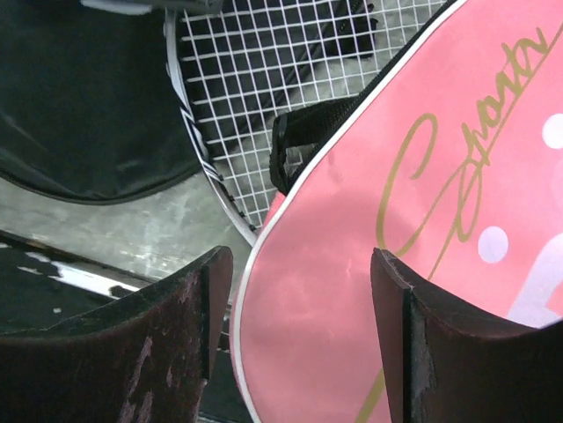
The axial distance from the jaws to the black cover near <59, 115> is 7.6 centimetres.
The axial distance from the jaws to the pink cover near <522, 127> is 7.1 centimetres.
The lateral move that lines the hand up with the pink cover near <522, 127> is 10.8 centimetres to the right.
